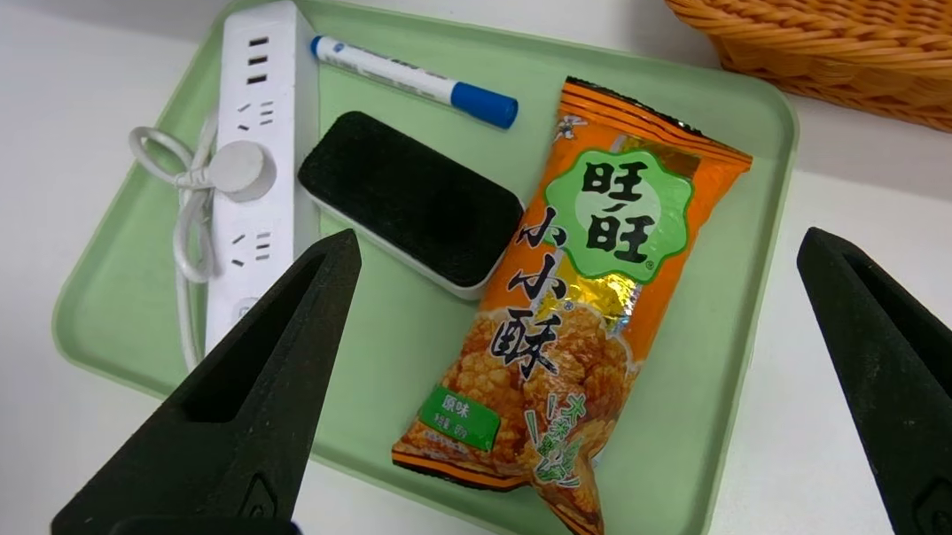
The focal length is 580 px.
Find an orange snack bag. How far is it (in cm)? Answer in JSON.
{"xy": [558, 329], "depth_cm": 24.6}
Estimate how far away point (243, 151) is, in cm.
30.7
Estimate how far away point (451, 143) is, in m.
0.34
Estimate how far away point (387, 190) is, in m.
0.30
